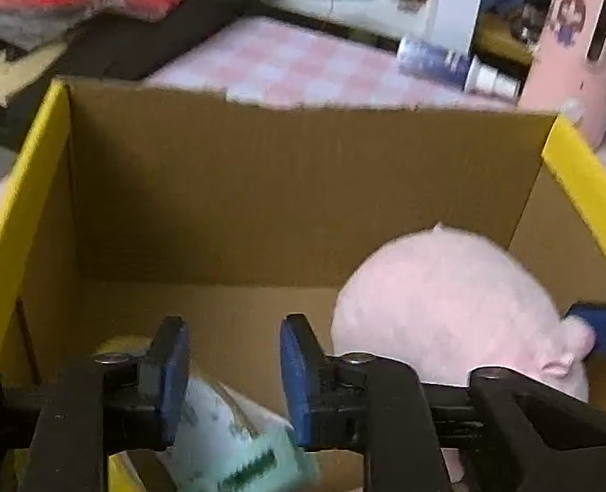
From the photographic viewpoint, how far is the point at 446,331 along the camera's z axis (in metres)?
0.203

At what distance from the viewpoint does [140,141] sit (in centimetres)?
26.8

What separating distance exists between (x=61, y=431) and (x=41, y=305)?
162mm

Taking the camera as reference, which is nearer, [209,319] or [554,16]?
[209,319]

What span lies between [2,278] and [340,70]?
44.6 centimetres

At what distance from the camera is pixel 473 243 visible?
9.04 inches

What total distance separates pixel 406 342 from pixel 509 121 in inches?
5.24

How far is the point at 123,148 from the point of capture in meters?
0.268

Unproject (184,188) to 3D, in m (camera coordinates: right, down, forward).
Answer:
(-0.055, -0.027, 0.288)

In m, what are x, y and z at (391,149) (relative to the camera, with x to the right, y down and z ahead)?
(0.042, -0.045, 0.287)

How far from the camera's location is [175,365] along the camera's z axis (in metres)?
0.112

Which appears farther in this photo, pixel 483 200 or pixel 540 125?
pixel 483 200

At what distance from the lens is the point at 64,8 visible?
1.494 ft

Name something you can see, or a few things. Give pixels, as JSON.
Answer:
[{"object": "mint-green packet", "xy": [245, 464]}]

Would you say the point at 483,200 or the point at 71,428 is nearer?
the point at 71,428

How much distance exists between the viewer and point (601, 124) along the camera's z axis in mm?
498

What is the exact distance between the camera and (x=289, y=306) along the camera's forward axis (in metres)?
0.332

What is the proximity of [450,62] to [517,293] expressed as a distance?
1.303 feet
